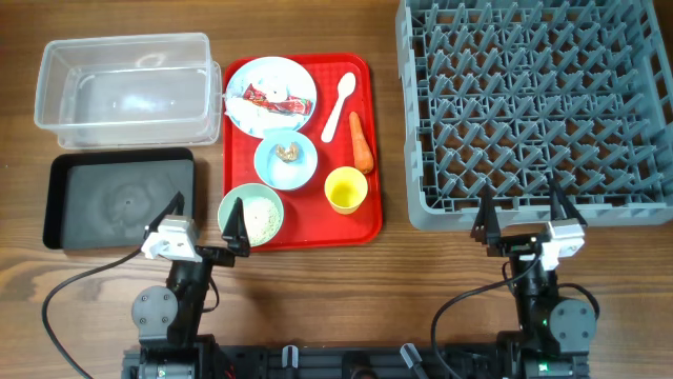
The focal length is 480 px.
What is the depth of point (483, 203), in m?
0.686
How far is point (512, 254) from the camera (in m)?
0.640
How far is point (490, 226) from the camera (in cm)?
64.6
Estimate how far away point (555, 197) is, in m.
0.691
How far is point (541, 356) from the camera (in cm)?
63.4
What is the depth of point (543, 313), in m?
0.585
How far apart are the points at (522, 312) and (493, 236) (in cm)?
11.4
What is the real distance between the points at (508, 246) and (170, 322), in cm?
44.1
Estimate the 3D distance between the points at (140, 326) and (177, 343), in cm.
5.4
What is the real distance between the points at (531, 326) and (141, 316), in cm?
50.2
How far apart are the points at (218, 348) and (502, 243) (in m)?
0.440
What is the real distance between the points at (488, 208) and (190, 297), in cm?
42.9
